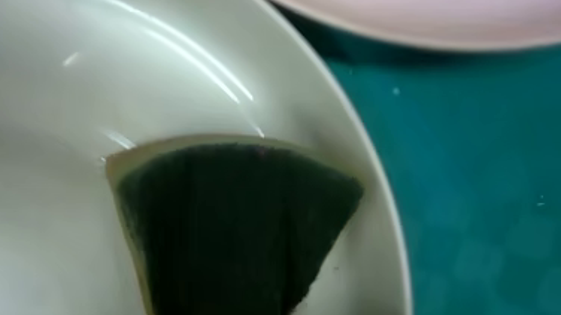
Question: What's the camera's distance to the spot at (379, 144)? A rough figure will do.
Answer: 14 cm

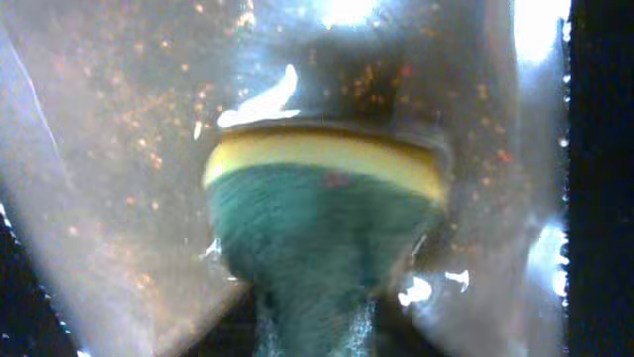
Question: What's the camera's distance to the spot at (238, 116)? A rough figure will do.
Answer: 9 cm

